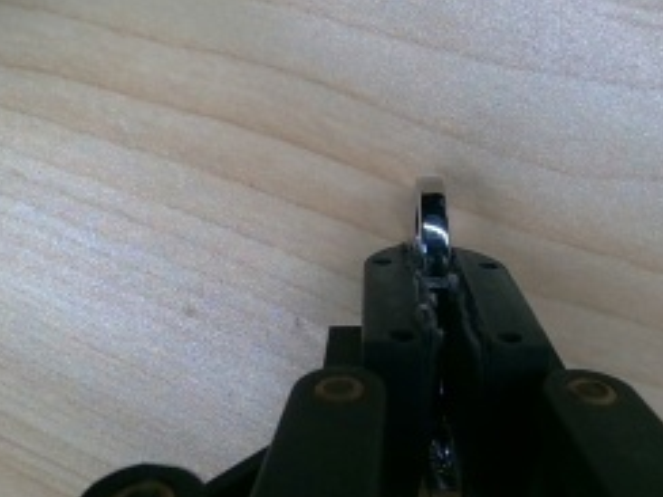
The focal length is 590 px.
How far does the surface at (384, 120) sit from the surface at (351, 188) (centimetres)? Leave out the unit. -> 1.3
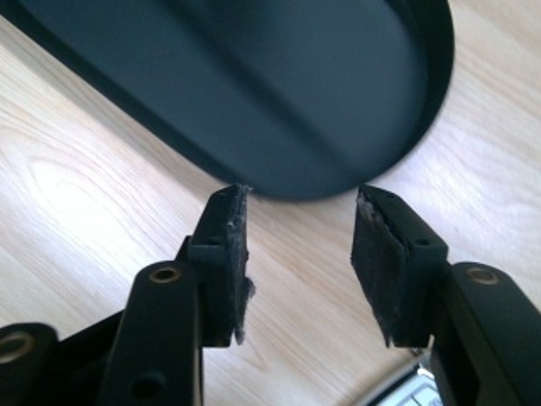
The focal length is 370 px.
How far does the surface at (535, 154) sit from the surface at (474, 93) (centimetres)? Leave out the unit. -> 4.8
